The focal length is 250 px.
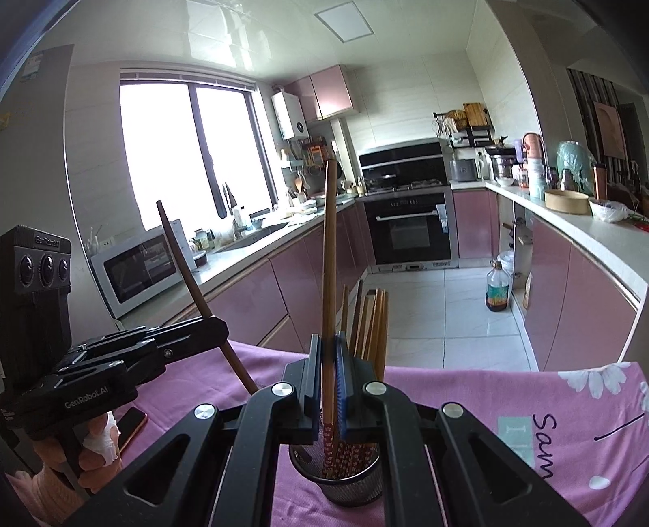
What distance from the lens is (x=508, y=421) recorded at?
0.205m

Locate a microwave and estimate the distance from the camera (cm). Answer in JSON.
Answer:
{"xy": [138, 269], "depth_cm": 71.7}

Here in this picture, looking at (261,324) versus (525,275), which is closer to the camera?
(261,324)

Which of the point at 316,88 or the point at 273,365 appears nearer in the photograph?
the point at 273,365

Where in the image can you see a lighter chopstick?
(330, 251)

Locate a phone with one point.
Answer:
(130, 425)

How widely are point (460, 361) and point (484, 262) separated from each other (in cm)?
126.4

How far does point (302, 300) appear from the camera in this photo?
54.61 inches

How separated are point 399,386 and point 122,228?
1.341 meters

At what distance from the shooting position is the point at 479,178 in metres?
1.808

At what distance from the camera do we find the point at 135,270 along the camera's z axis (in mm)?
710

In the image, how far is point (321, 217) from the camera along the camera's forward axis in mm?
1615

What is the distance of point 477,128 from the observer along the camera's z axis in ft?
6.048

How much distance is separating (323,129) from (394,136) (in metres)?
0.820

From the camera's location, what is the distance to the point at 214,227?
1486 mm

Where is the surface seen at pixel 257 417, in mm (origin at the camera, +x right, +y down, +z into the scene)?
(-20, 40, 63)

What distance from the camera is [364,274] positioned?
8.032ft

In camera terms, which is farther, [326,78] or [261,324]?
[326,78]

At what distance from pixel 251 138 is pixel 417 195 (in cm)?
162.8

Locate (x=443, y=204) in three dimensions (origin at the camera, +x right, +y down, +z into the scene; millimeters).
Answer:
(1026, -667, 1935)
